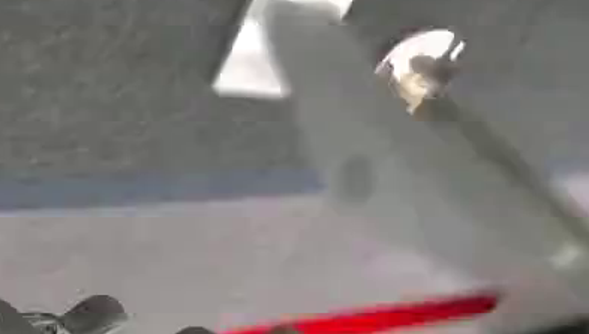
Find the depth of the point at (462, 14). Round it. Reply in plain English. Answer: It's roughly 2.0m from the lens.
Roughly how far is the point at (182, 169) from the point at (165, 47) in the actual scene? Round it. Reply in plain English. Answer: Roughly 0.4m in a straight line.
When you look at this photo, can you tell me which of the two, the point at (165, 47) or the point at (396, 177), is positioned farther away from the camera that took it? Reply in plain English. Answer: The point at (165, 47) is further away.
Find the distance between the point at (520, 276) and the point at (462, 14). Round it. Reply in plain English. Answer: About 1.2m apart.
